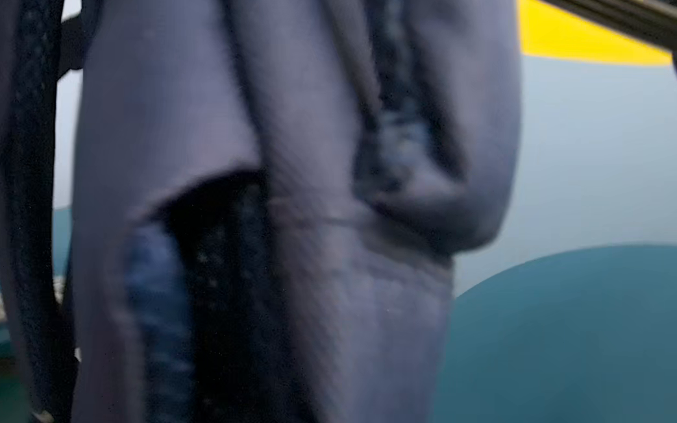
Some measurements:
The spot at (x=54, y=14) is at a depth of 6.7cm.
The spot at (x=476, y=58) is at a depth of 5.9cm.
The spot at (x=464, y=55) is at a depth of 5.9cm.
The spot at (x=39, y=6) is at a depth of 6.4cm.
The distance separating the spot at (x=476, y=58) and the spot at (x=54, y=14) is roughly 7.0cm.
